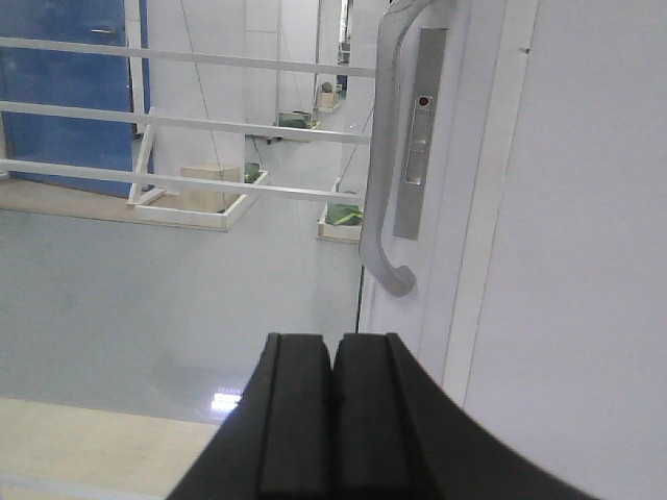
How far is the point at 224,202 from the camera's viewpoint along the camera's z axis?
1.888 ft

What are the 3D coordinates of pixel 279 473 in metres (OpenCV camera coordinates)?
(-0.008, 0.035, 0.074)

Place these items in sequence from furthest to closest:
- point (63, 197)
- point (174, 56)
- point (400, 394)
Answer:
point (63, 197), point (174, 56), point (400, 394)

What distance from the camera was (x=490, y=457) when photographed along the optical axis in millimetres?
75

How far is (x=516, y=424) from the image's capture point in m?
0.64

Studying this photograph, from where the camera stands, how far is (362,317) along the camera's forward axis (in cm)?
60.3

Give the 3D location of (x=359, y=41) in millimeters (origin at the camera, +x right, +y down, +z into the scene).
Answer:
(24, -185, 511)

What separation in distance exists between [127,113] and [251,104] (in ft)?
0.44

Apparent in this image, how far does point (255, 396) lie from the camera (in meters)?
0.09

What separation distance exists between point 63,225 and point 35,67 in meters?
0.17

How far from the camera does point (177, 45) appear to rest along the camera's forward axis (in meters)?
0.53

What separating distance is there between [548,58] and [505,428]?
1.411 ft

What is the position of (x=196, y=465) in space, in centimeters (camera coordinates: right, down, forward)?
(-2.0, 3.5, 7.7)

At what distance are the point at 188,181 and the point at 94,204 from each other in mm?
118

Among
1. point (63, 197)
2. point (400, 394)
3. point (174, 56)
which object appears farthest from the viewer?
point (63, 197)

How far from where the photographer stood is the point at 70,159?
0.58 m

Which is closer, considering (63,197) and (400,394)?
(400,394)

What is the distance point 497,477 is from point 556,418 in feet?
2.10

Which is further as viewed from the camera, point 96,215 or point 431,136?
point 96,215

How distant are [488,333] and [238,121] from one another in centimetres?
36.9

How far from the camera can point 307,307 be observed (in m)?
0.62

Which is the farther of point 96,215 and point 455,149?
point 96,215

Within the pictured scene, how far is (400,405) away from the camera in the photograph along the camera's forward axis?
9.0 cm
